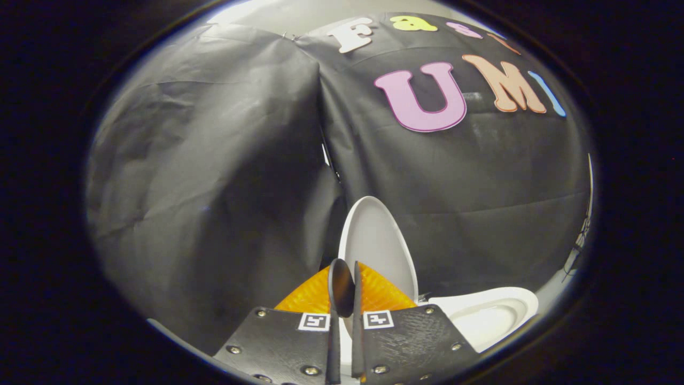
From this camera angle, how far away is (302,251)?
0.41m

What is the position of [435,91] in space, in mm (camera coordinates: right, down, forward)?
(332, -455, 461)

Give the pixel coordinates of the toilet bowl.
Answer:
(489, 316)

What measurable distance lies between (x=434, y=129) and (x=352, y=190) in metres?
0.39

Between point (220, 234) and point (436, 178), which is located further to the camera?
point (436, 178)

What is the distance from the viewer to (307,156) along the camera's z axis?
485mm

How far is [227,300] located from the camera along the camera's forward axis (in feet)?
0.73

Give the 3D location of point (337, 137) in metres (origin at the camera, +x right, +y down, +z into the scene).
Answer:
(-0.026, -0.249, 0.575)

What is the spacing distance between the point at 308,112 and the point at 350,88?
28.0 cm

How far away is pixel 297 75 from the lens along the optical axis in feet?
1.54

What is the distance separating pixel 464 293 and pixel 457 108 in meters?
0.88

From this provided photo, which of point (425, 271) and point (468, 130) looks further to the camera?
point (425, 271)

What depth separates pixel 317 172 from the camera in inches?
20.69

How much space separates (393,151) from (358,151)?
5.13 inches

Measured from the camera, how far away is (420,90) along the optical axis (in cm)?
48.6

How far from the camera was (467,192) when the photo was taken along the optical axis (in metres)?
0.51

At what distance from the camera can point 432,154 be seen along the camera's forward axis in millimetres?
546

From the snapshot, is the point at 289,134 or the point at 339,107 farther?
the point at 339,107
